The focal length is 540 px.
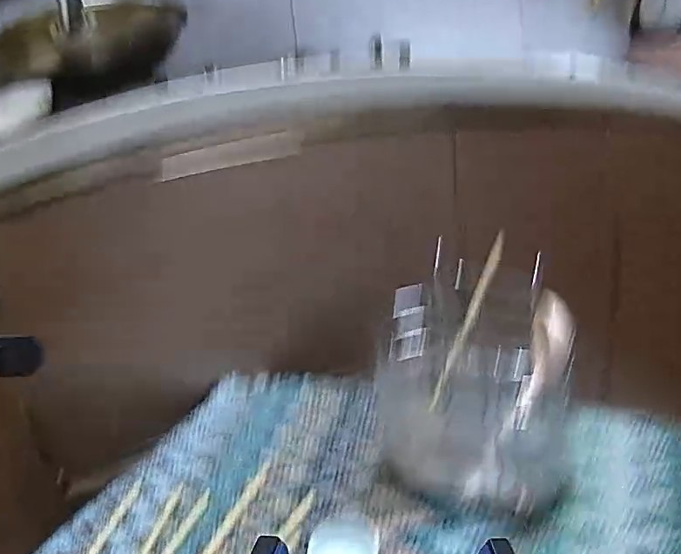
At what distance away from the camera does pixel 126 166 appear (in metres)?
0.519

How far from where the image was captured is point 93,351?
552mm

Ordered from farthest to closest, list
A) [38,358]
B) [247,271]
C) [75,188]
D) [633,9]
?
1. [633,9]
2. [247,271]
3. [75,188]
4. [38,358]

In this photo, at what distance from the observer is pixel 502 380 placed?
0.325 m

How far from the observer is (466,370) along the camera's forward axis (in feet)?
1.091

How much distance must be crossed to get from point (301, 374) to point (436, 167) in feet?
0.991

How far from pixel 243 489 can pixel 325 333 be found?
254mm

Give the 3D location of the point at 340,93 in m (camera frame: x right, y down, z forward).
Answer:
(-0.003, -0.205, 0.572)

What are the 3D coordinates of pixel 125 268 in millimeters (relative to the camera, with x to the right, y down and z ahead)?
(-228, -18, 545)

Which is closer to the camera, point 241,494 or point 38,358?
point 38,358

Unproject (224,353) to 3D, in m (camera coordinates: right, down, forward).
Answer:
(-0.135, 0.084, 0.609)

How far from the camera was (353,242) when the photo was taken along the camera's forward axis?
632 mm

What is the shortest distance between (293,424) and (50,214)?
33.7cm

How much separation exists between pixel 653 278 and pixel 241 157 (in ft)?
2.335

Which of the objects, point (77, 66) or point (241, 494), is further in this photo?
point (77, 66)

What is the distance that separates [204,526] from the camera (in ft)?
1.276

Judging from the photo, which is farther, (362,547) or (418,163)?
(418,163)

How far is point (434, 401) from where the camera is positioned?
356mm

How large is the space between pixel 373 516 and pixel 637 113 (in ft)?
2.374

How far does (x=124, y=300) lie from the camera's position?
55.3cm

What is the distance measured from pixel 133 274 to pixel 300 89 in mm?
262

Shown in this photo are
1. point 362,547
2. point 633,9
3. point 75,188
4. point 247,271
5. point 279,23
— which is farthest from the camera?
point 633,9

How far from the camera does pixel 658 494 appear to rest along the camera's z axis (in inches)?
13.34
